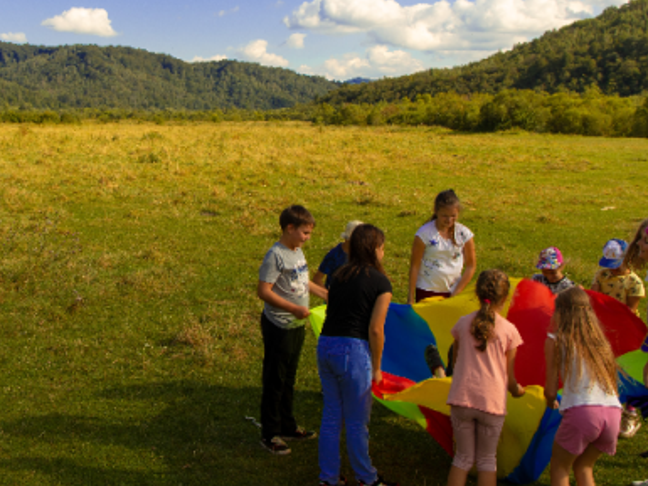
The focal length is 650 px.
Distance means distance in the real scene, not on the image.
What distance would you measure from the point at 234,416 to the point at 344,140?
36.6m

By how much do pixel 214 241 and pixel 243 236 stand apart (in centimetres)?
85

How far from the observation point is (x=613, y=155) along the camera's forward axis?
38415mm

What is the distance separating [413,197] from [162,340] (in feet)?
47.9

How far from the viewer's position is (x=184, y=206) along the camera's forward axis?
18935 mm

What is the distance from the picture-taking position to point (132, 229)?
52.2 feet

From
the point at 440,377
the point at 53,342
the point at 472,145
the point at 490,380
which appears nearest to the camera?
the point at 490,380

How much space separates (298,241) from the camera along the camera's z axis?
17.3 feet

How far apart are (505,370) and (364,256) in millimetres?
1250

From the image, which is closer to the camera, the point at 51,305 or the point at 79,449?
the point at 79,449

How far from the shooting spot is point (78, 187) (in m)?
21.3

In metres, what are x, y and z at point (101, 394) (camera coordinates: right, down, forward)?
(-2.49, 1.69, 6.94)

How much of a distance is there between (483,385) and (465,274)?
8.83 ft

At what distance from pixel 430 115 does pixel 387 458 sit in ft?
250

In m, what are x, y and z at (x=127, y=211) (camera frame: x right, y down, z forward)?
(-5.65, -0.91, 18.05)

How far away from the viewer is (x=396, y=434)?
6.37 meters

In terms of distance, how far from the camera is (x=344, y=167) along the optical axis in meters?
27.9

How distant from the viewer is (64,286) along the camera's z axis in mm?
10787

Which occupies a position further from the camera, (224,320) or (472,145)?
(472,145)

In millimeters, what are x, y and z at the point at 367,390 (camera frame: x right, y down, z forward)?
(309, 1104, 4847)

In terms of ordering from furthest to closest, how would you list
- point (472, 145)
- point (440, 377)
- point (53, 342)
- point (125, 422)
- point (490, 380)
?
1. point (472, 145)
2. point (53, 342)
3. point (125, 422)
4. point (440, 377)
5. point (490, 380)

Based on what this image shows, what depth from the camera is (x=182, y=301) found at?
10569 mm
